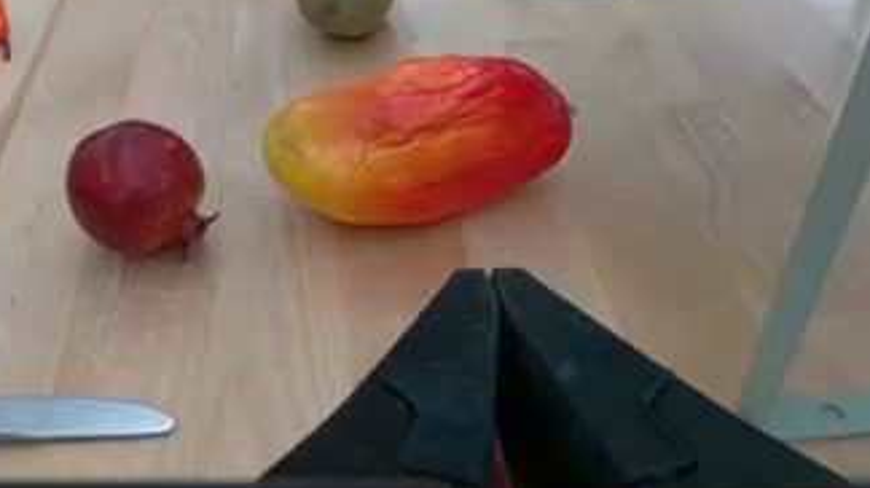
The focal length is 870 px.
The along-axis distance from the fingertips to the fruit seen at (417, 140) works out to 20 cm.
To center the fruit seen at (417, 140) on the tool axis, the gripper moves 1 cm left and 5 cm down.
